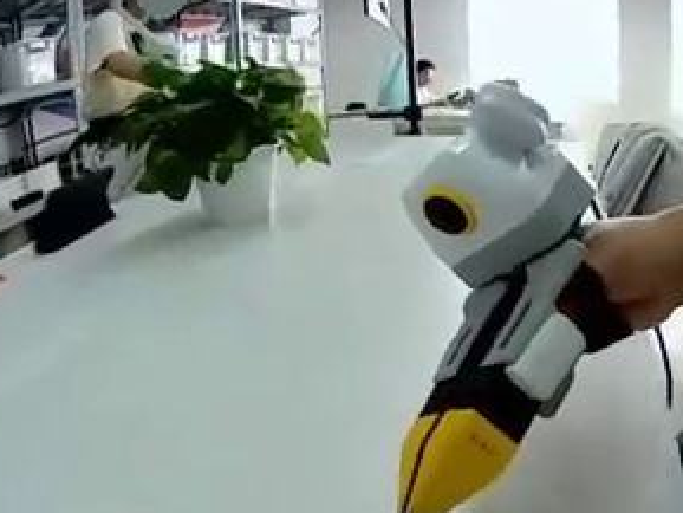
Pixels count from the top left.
### Would you say the surface at <410, 166> lies more than 0.6 m from where the camera is? Reply YES or NO.
YES

### If I'm looking through this camera, how far away is the surface at <473, 53> (meters)?
5.20

### Which lies at the greater depth: the surface at <362, 93> or the surface at <20, 128>?
surface at <362, 93>

